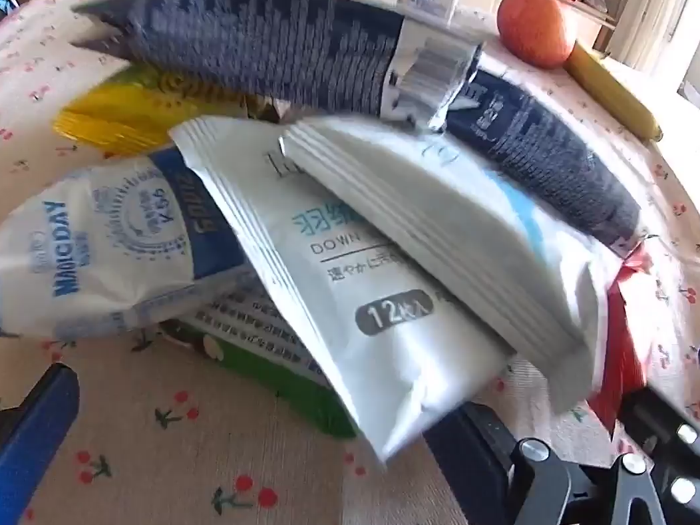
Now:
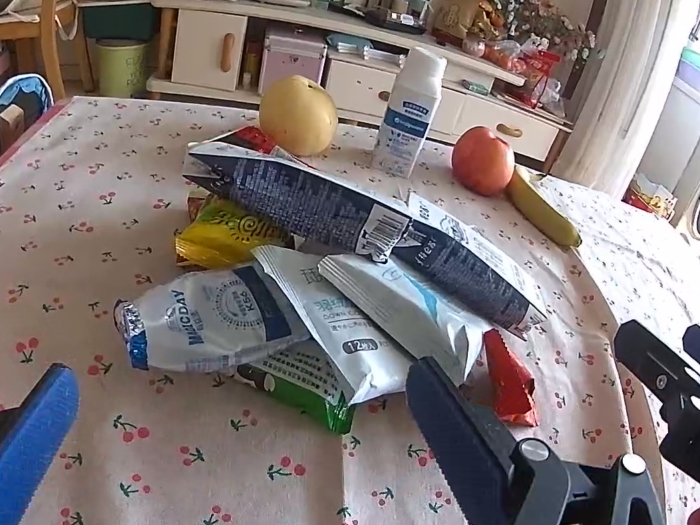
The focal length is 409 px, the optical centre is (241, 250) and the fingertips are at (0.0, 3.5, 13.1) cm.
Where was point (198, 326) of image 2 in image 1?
[82, 259]
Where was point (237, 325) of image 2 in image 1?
[140, 253]
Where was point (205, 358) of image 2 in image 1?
[83, 318]
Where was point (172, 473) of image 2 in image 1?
[63, 493]
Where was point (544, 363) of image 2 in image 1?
[645, 299]
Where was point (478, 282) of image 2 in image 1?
[574, 169]
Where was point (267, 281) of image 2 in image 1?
[197, 173]
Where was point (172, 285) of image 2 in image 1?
[49, 192]
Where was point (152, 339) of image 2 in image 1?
[7, 289]
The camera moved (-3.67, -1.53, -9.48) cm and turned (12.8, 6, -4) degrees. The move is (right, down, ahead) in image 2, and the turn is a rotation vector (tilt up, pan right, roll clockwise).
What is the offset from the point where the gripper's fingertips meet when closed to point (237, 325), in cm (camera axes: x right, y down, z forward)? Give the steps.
Match in image 1: (140, 253)
Lens distortion: small
Without the rotation = (140, 253) rotated by (-12.8, -6, 4) degrees = (87, 339)
Disparity in x = 87 − 237 = -150 px
Pixels from centre = 87 − 241 = -154 px
Depth = (focal length × move right − pixels from centre × move ahead) / disparity = (409 × (-3.67) − (-154) × (-9.48)) / (-150) = (-1501.03 − 1459.92) / (-150) = -2960.95 / (-150) = 19.7 cm
Right of the camera = (x − centre x) × depth / focal length = (237 − 241) × 19.7 / 409 = -0.2 cm
Down from the camera = (y − centre y) × depth / focal length = (325 − 250) × 19.7 / 409 = 3.6 cm
Offset = (right, down, depth) − fingertips = (-0.2, 3.6, 19.7) − (0.0, 3.5, 13.1) = (-0.2, 0.1, 6.6) cm
Would the fingertips close on that exact spot? no
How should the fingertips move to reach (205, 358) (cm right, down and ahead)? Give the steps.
Match in image 1: (83, 318)
Lens distortion: small
Without the rotation = (83, 318) rotated by (-12.8, -6, 4) degrees = (11, 409)
Disparity in x = 11 − 205 = -194 px
Pixels from centre = 11 − 241 = -230 px
Depth = (focal length × move right − pixels from centre × move ahead) / disparity = (409 × (-3.67) − (-230) × (-9.48)) / (-194) = (-1501.03 − 2180.4) / (-194) = -3681.43 / (-194) = 19.0 cm
Right of the camera = (x − centre x) × depth / focal length = (205 − 241) × 19.0 / 409 = -1.7 cm
Down from the camera = (y − centre y) × depth / focal length = (358 − 250) × 19.0 / 409 = 5.0 cm
Offset = (right, down, depth) − fingertips = (-1.7, 5.0, 19.0) − (0.0, 3.5, 13.1) = (-1.7, 1.5, 5.9) cm
Would the fingertips close on that exact spot? no
